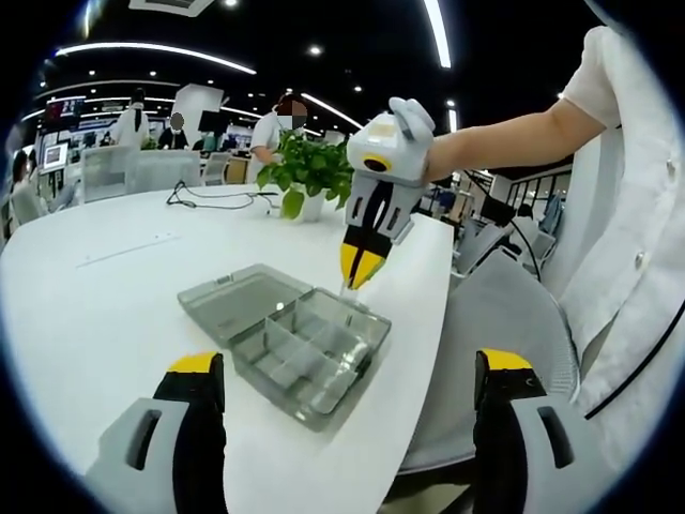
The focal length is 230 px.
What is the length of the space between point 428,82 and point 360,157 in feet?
14.390

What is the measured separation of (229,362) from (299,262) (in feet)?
0.936

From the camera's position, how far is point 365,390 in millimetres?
217

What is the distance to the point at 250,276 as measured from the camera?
1.075 feet

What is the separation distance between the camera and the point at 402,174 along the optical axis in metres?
0.199

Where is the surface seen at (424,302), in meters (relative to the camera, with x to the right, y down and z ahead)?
(0.157, 0.096, 0.435)

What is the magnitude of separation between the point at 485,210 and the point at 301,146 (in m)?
3.179

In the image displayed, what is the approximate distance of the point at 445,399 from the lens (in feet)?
0.674

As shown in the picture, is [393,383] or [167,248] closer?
[393,383]

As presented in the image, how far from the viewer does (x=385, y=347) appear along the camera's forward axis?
29.1 centimetres

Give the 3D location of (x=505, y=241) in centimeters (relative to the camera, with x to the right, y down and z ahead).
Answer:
(170.4, -15.1, 198.8)

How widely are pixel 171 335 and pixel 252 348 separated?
0.110m

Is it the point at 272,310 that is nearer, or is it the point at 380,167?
the point at 380,167

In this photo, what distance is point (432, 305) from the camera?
1.399ft

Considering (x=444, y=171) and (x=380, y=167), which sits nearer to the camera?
(x=380, y=167)

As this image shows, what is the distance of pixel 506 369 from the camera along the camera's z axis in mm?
72

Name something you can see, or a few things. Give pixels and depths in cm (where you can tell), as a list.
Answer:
- thin clear divider (350, 292)
- leafy green plant (305, 177): 65.0 cm

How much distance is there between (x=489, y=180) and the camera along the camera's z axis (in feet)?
15.967
